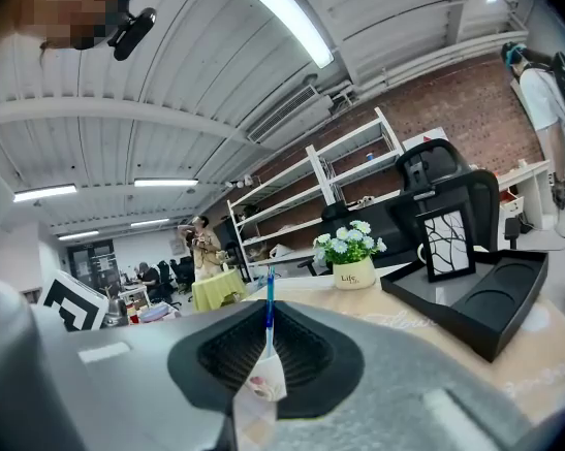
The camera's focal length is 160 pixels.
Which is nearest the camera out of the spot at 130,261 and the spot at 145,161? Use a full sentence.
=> Looking at the spot at 130,261 and the spot at 145,161, the camera sits closer to the spot at 145,161.
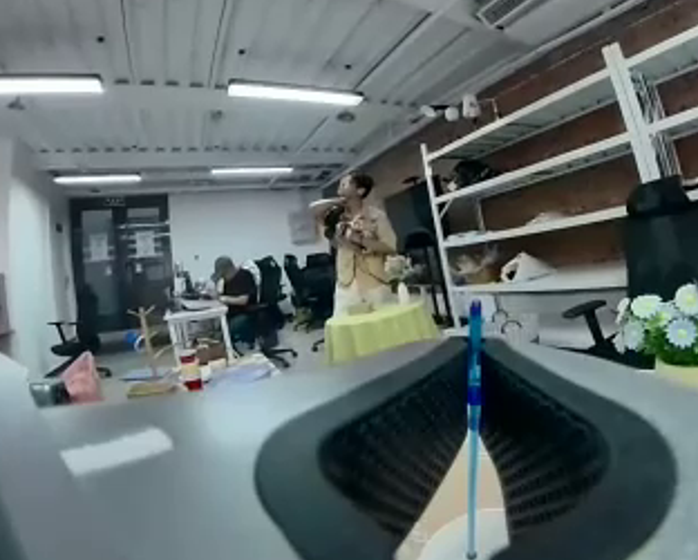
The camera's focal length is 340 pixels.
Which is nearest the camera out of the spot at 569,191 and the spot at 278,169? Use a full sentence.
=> Looking at the spot at 569,191 and the spot at 278,169, the camera sits closer to the spot at 569,191.
